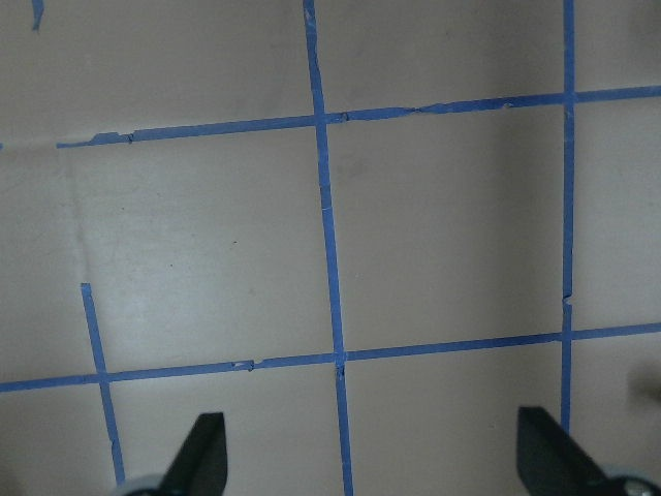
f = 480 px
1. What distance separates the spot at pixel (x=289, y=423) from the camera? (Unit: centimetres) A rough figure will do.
52 centimeters
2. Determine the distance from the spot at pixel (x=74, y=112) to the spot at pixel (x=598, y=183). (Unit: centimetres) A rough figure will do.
51 centimeters
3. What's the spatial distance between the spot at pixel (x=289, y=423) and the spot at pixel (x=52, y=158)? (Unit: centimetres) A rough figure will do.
36 centimeters
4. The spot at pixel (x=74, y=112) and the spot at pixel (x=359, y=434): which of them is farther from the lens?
the spot at pixel (x=359, y=434)
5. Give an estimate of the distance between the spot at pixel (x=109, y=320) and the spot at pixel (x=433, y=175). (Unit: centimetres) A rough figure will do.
36 centimeters
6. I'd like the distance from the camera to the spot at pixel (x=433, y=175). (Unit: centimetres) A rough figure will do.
47 centimeters
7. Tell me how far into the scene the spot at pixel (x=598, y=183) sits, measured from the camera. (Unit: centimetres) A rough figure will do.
48 centimeters
